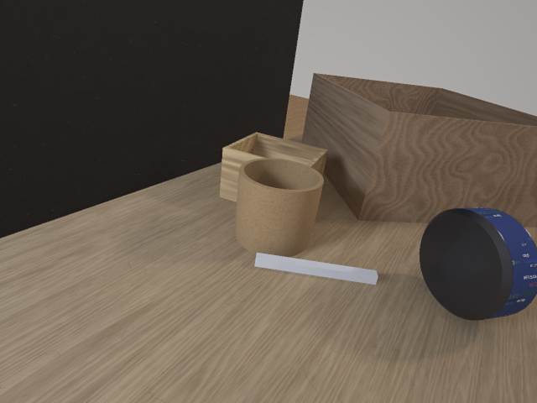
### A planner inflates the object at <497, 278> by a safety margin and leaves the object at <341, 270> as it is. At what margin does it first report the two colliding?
~1.5 inches

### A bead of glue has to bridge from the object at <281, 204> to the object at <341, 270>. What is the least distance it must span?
~0.3 inches

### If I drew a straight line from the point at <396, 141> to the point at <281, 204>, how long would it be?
~6.2 inches

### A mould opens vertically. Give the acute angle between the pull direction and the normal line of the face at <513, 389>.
~0 deg

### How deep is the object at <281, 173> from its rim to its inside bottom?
~2.5 inches

